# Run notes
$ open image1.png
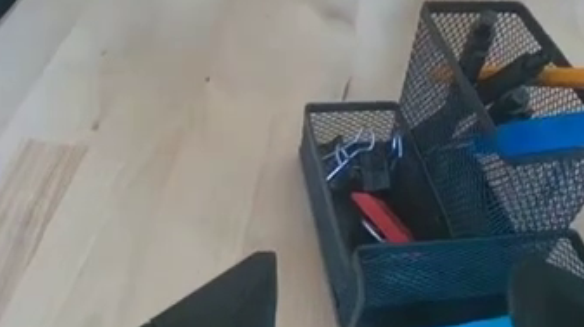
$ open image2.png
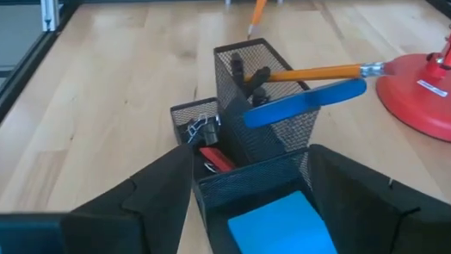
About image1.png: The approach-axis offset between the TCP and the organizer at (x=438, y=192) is 15 centimeters.
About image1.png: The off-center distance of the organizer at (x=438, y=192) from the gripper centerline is 3 centimeters to the right.
